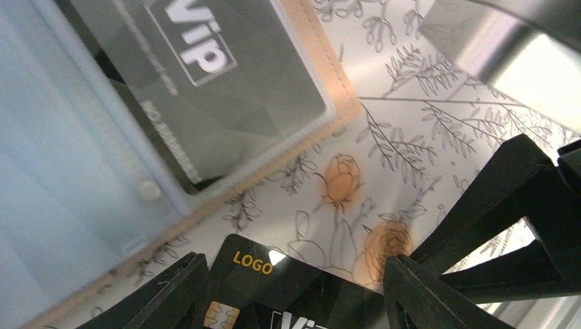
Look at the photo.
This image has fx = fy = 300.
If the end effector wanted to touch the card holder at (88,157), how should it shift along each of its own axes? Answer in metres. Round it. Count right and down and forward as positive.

[-0.06, -0.04, 0.01]

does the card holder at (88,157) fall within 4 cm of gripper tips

no

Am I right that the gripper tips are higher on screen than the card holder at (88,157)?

no

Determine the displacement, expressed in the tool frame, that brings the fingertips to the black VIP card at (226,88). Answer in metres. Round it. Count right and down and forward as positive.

[-0.02, -0.05, 0.02]

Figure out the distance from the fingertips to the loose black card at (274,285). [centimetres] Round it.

2

